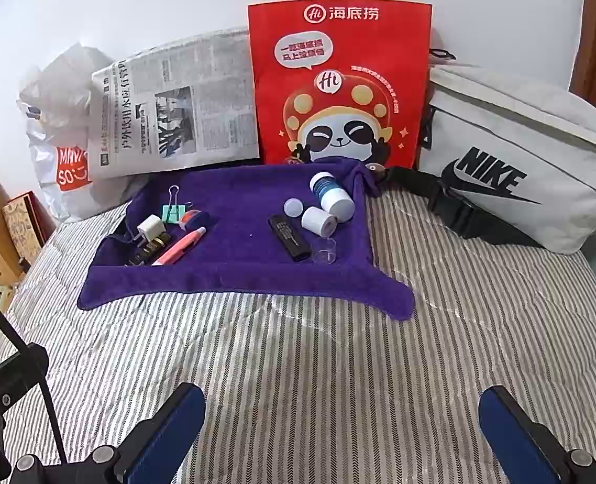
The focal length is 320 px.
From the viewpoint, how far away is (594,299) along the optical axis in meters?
0.27

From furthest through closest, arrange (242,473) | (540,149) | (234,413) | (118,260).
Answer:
1. (118,260)
2. (540,149)
3. (234,413)
4. (242,473)

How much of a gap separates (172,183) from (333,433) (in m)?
0.42

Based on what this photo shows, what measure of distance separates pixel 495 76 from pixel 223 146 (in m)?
0.38

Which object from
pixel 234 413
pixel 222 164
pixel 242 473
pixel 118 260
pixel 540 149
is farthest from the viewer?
pixel 222 164

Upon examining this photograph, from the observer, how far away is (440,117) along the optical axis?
38.7cm

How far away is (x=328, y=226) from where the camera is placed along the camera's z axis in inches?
14.48

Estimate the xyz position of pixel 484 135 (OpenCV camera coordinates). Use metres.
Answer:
(0.227, -0.145, 0.343)

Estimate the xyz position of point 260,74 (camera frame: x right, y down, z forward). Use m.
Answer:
(-0.058, -0.230, 0.396)

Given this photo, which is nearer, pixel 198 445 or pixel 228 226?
pixel 198 445

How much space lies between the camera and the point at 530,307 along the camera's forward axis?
273 mm

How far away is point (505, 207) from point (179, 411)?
417mm

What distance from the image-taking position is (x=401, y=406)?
0.22 m

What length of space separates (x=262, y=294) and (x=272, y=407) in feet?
0.40

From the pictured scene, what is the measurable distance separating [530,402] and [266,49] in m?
0.49

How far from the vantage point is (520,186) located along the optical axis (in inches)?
12.74

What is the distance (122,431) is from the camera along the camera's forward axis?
22.2cm

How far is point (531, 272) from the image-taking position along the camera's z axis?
31.3cm

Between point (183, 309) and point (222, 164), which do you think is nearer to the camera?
point (183, 309)

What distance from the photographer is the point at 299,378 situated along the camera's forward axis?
252 mm

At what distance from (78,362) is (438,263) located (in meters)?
0.43

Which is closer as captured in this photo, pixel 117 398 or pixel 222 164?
pixel 117 398

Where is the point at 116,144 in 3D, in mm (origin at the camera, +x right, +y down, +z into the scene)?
(-274, -155, 414)
